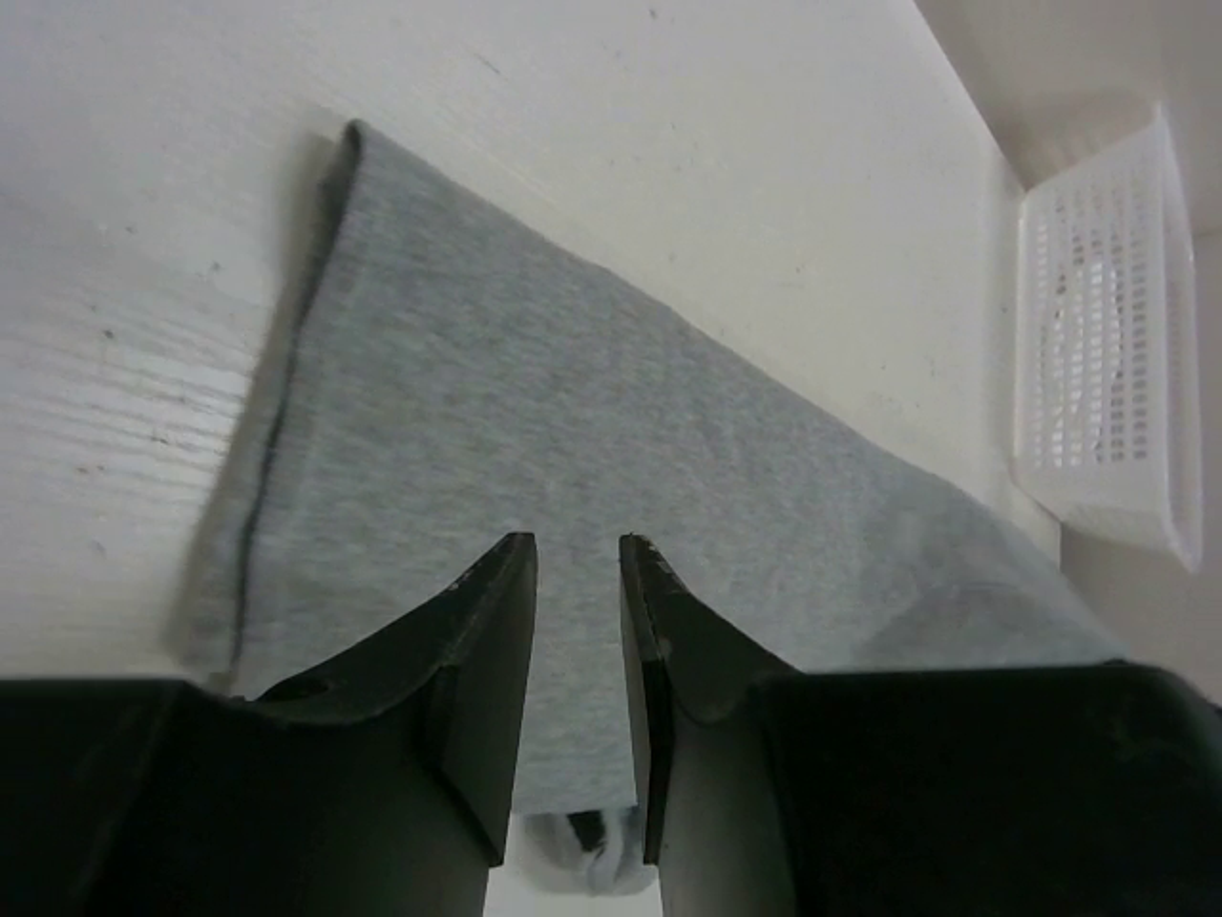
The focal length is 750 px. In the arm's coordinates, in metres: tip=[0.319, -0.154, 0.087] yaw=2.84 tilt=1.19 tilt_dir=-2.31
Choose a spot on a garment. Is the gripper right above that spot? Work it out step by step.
Garment: at (468, 386)
Going straight down, the gripper lands at: (384, 554)
Gap right in the picture ≈ 0.022 m
Gap up in the picture ≈ 0.048 m
Picture right, in the arm's axes = (cos(yaw), sin(yaw)) = (cos(2.84), sin(2.84)) = (-0.955, 0.297)
Picture up, in the arm's axes = (-sin(yaw), cos(yaw)) = (-0.297, -0.955)
Move = gap right × picture right + gap up × picture up = 0.022 × (-0.955, 0.297) + 0.048 × (-0.297, -0.955) = (-0.035, -0.039) m
New position = tip + move = (0.319, -0.154) + (-0.035, -0.039) = (0.284, -0.193) m
Distance to move = √((-0.035)² + (-0.039)²) = 0.052 m
Lined up (within 0.02 m)? 0.052 ≥ 0.02, so no
